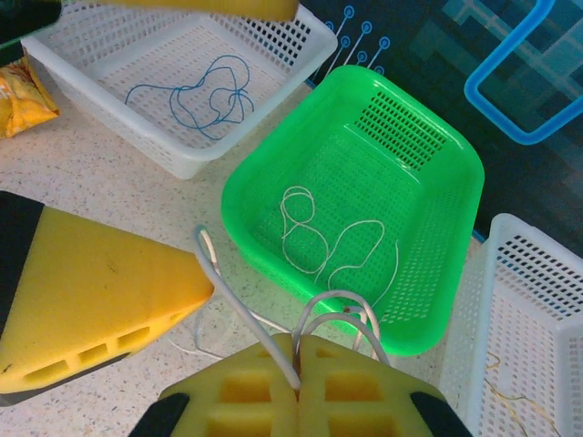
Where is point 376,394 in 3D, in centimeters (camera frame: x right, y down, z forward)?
(1.6, 3.3, 6.7)

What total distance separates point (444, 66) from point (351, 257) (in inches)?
11.99

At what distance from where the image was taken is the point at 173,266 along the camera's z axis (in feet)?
0.39

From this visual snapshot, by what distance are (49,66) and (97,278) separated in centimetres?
32.2

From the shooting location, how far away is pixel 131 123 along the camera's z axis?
330 millimetres

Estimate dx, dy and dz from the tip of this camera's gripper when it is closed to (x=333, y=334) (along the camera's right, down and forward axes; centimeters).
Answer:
(4.7, 9.7, 32.5)

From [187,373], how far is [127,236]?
0.881 ft

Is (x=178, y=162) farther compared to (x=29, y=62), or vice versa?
(x=29, y=62)

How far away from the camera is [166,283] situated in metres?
0.11

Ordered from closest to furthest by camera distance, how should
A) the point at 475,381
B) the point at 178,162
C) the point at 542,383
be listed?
the point at 475,381 → the point at 178,162 → the point at 542,383

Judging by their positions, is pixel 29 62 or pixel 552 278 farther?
pixel 552 278

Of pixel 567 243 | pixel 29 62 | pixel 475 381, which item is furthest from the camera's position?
pixel 567 243

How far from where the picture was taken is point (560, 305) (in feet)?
1.73

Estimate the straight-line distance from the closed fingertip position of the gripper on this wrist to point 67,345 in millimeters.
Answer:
62

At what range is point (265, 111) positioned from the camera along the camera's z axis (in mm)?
403

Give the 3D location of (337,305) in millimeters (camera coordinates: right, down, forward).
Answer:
(41, 77, 331)

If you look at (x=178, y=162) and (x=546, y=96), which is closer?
(x=178, y=162)

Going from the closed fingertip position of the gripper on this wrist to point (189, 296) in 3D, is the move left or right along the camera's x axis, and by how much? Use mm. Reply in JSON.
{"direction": "left", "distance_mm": 34}

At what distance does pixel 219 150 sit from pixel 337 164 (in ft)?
0.79

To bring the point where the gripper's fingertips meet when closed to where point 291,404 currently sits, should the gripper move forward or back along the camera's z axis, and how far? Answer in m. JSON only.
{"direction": "back", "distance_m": 0.032}

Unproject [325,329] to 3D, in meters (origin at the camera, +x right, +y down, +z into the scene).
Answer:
(0.038, 0.125, 0.418)

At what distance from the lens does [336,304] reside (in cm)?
33.1

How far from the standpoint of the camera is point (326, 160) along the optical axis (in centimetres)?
54.1

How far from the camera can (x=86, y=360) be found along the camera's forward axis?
0.333 feet

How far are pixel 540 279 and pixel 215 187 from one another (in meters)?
0.48

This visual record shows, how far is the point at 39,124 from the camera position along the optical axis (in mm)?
408

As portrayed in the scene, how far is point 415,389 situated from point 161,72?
54.6 cm
